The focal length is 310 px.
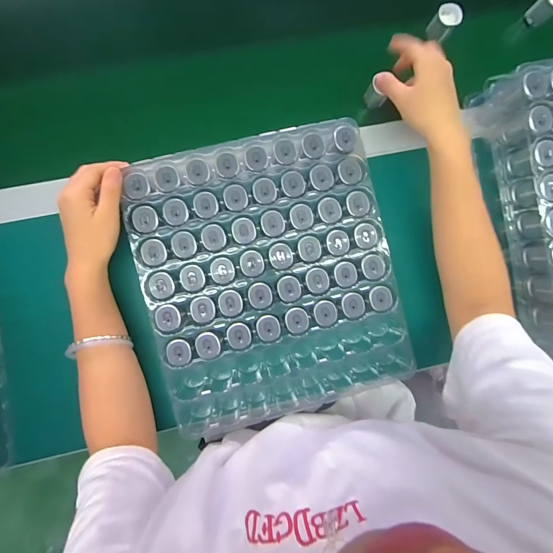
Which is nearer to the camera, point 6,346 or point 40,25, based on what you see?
point 6,346

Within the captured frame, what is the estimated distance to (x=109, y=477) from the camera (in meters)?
0.279

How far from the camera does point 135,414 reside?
0.351 metres

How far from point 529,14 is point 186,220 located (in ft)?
1.858

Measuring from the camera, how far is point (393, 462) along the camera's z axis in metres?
0.265

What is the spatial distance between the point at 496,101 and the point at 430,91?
12.3cm

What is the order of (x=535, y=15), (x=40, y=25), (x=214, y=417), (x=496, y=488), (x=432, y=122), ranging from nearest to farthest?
1. (x=496, y=488)
2. (x=432, y=122)
3. (x=214, y=417)
4. (x=535, y=15)
5. (x=40, y=25)

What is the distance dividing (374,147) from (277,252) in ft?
0.693

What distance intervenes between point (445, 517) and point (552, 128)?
16.52 inches

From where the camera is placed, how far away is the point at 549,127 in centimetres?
35.7

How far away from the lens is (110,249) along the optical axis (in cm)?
35.0

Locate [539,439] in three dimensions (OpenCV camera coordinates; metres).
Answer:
(0.179, 0.111, 0.209)

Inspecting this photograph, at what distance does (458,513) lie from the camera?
0.207 metres

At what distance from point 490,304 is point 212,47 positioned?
73.4 cm

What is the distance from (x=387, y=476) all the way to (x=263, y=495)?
105mm

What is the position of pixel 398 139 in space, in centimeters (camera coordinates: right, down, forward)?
(16.3, -18.2, 40.8)

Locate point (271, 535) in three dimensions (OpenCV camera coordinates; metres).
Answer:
(-0.004, 0.195, 0.231)

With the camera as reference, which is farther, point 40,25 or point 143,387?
point 40,25

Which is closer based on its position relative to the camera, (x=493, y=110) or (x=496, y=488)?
(x=496, y=488)

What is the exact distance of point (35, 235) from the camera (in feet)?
1.475

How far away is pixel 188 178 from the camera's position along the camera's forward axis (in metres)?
0.358

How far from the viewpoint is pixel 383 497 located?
24.0 cm

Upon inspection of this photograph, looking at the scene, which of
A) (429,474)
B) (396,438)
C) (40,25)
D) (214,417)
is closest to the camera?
(429,474)
